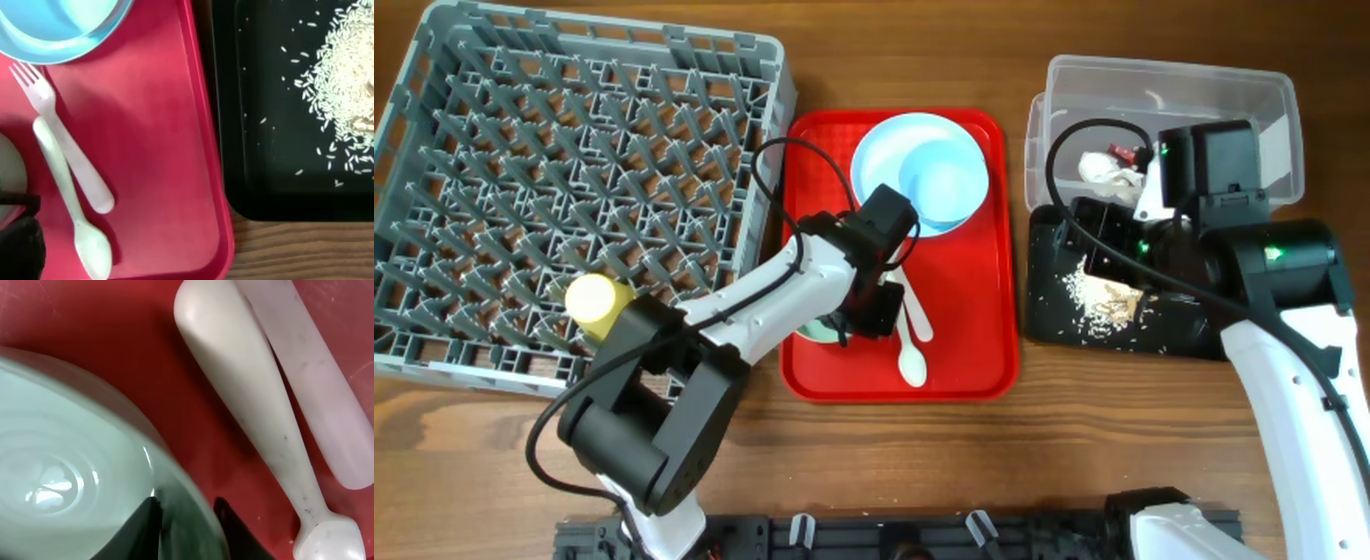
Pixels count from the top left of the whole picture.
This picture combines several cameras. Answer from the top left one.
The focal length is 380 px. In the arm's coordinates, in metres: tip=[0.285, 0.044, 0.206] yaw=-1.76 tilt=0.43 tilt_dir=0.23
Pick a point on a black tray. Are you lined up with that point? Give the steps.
Black tray: at (262, 125)
Going straight down, the gripper lands at: (273, 134)
Error right in the image ≈ -0.009 m
Error up in the image ≈ 0.006 m
Image right, in the arm's axes = (cos(yaw), sin(yaw)) = (cos(-1.76), sin(-1.76)) = (-0.188, -0.982)
Image up, in the arm's axes = (-sin(yaw), cos(yaw)) = (0.982, -0.188)
Move = error right × image right + error up × image up = -0.009 × (-0.188, -0.982) + 0.006 × (0.982, -0.188) = (0.008, 0.008) m
New position = tip + move = (0.285, 0.044) + (0.008, 0.008) = (0.293, 0.052) m
Distance to move = √(0.008² + 0.008²) = 0.011 m
Lined up (within 0.02 m)? 0.011 < 0.02, so yes
